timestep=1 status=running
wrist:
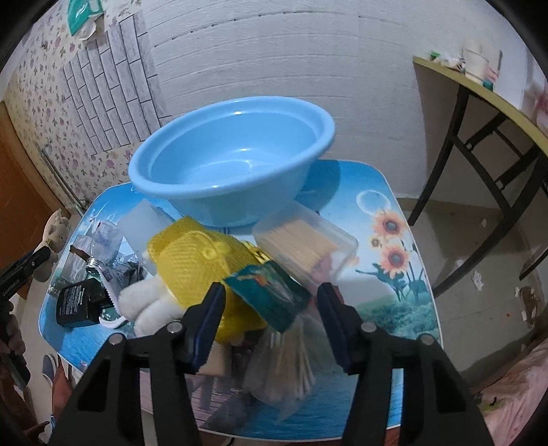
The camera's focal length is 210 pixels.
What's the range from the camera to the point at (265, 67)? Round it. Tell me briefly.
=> 52 cm, roughly.
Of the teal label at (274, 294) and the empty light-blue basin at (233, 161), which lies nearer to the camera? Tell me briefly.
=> That's the teal label.
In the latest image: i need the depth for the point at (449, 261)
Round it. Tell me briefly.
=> The camera is 72 cm from the point at (449, 261).
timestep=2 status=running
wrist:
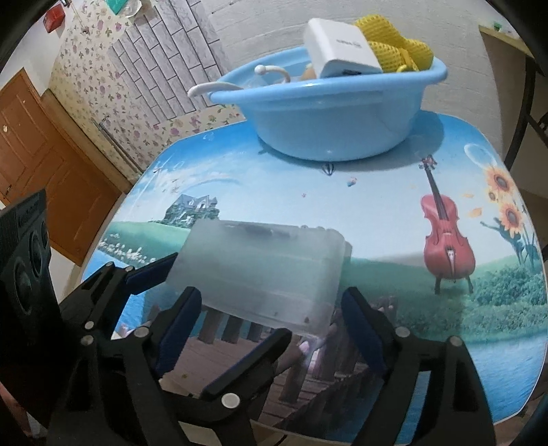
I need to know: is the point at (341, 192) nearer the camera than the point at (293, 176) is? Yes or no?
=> Yes.
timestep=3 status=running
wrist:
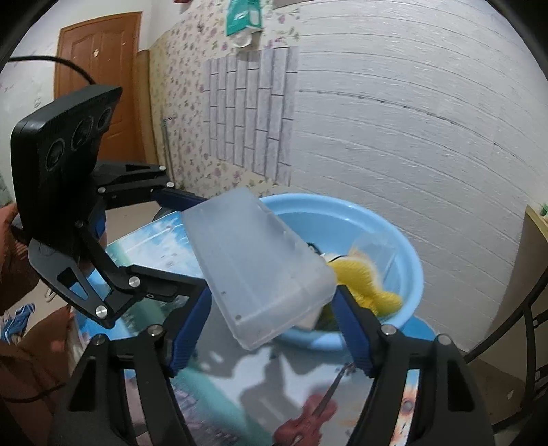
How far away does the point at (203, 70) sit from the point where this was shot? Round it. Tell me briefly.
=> That's 89 cm.
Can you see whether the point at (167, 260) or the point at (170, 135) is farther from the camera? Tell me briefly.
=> It's the point at (170, 135).
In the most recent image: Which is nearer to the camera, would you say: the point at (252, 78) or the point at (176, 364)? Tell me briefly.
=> The point at (176, 364) is in front.
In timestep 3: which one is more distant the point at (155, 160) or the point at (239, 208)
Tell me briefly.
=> The point at (155, 160) is the farther one.
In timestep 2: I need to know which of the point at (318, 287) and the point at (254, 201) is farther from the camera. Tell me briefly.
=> That's the point at (254, 201).
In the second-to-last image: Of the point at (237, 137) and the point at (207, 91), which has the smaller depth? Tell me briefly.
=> The point at (207, 91) sits closer.
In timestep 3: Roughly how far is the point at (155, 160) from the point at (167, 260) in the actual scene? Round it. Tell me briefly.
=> Just about 194 cm.
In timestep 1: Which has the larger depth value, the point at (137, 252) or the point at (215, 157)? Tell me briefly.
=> I'd go with the point at (215, 157).
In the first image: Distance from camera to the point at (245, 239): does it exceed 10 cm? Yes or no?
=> Yes.
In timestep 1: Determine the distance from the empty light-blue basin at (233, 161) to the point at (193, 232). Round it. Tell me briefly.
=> Somewhere around 21 cm.
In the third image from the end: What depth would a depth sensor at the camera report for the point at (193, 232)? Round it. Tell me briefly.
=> Estimated at 16 cm.
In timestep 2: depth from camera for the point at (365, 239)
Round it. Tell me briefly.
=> The camera is 14 cm from the point at (365, 239).
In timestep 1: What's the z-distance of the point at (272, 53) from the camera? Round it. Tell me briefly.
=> It's about 48 cm away.
